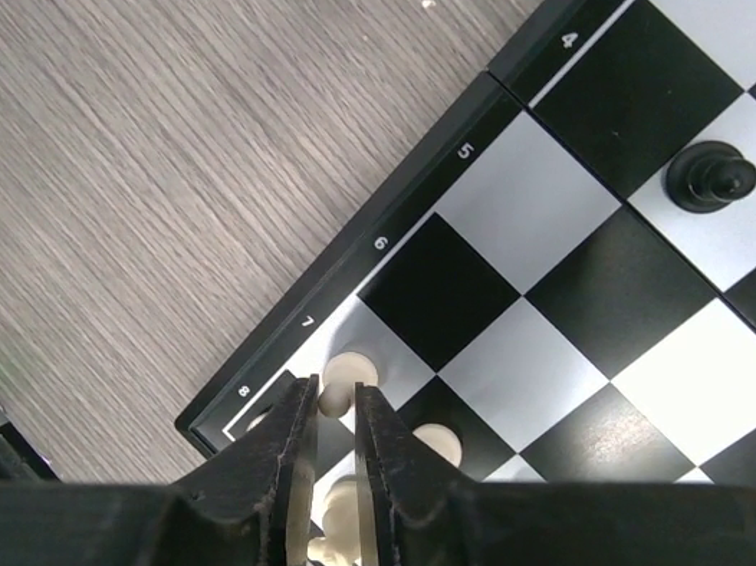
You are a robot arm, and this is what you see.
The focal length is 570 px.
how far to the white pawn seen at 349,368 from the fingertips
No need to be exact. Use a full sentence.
The white pawn seen at 349,368 is located 1 cm from the end effector's fingertips.
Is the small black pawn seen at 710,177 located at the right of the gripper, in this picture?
yes
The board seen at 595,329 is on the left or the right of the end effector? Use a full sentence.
In the photo, the board seen at 595,329 is found to the right of the gripper.
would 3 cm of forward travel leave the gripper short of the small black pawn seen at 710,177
no
